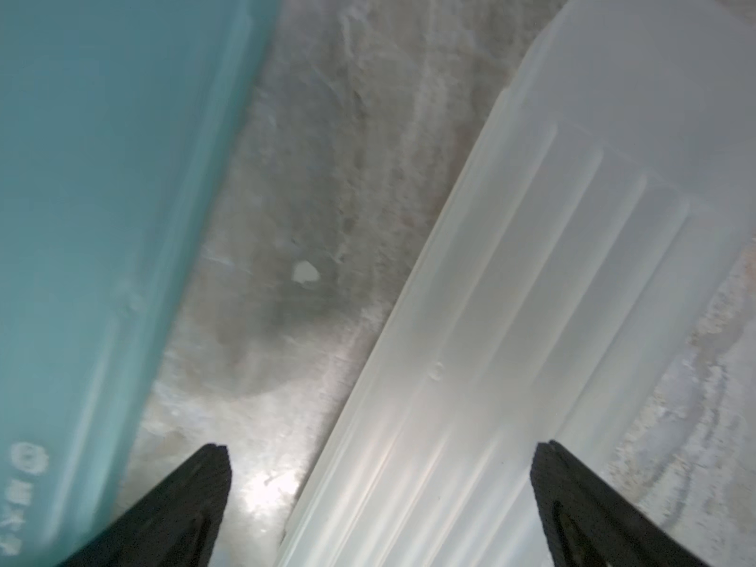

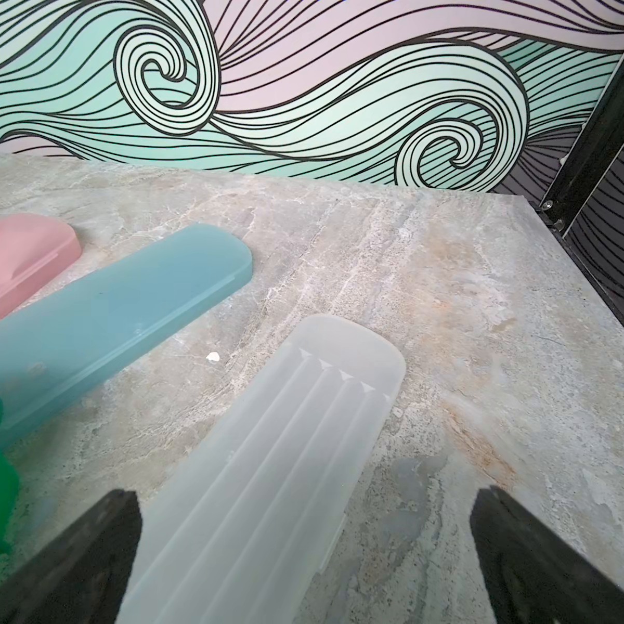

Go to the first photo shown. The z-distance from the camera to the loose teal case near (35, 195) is 9.4 centimeters.
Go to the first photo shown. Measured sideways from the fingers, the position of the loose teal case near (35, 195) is 10.0 centimeters left.
